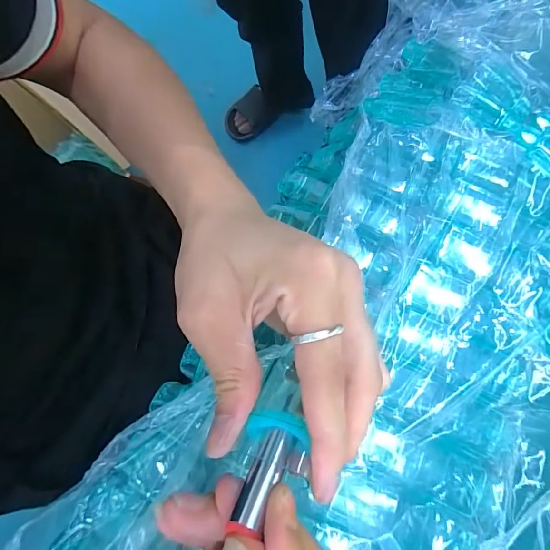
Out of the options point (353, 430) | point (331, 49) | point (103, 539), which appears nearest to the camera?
point (353, 430)

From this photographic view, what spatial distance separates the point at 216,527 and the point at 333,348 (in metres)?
0.080

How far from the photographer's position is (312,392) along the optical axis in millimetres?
145

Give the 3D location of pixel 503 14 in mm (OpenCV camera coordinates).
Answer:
(199, -227, 275)

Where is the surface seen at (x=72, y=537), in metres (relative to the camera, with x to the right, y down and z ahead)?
(-0.112, 0.149, 0.248)

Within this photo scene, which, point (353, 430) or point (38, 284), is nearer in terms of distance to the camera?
point (353, 430)

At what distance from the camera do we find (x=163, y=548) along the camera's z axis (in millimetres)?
236

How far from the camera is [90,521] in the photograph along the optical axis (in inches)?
9.92

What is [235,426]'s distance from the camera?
6.27 inches

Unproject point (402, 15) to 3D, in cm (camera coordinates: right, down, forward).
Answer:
(12.3, -24.9, 31.8)

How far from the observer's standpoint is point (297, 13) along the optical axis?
0.554 meters

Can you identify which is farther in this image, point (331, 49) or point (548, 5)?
point (331, 49)

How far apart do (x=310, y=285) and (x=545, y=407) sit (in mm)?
220

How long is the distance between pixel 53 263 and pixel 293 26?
53.5 cm

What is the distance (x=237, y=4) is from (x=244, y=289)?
608 millimetres

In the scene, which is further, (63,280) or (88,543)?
(63,280)

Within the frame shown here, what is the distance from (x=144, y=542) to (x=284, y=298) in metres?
0.183

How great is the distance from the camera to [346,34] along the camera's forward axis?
57.5cm

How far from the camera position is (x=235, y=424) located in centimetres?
15.9

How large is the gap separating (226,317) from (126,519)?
0.537ft

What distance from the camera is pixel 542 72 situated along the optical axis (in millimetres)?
278

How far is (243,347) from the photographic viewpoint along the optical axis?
0.166 meters

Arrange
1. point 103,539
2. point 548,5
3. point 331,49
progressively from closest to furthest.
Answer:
point 103,539 < point 548,5 < point 331,49
